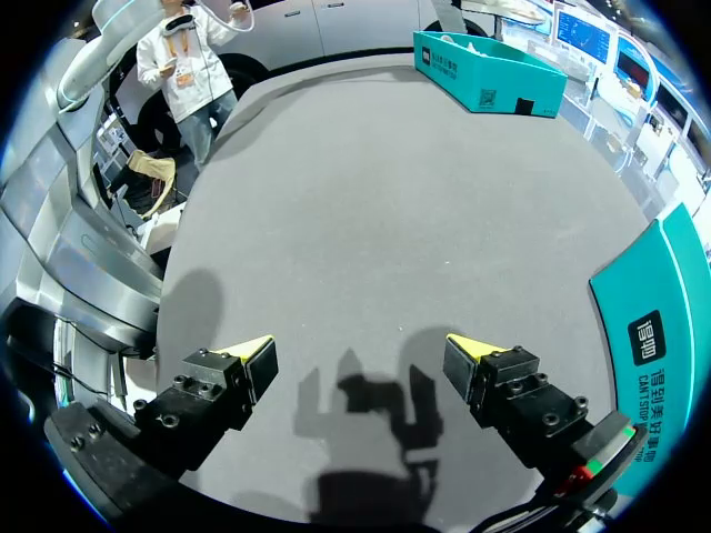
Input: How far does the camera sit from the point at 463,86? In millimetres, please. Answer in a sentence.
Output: From the viewpoint of this photo, the point at 463,86 is 378 mm away.
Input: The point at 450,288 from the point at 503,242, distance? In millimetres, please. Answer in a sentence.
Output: The actual distance between the point at 450,288 and the point at 503,242 is close to 94 mm.
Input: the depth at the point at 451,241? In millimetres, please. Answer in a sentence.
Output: In camera coordinates, the point at 451,241 has a depth of 257 mm.
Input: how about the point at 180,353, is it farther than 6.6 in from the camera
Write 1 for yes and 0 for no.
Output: 1
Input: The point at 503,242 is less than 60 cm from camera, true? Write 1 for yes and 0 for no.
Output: 1
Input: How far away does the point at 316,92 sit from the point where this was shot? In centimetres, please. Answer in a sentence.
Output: The estimated depth of the point at 316,92 from the camera is 53.6 cm.
